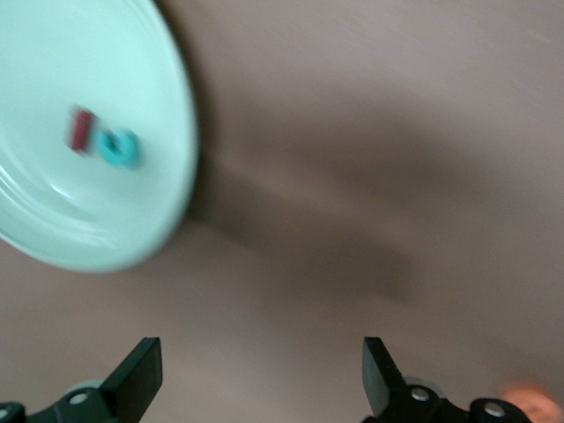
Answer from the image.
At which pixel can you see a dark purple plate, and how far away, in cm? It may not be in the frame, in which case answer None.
None
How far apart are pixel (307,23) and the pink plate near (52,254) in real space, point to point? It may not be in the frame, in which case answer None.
None
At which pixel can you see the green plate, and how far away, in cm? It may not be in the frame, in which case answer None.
(132,238), 21.4 centimetres
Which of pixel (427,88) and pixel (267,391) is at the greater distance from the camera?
pixel (267,391)
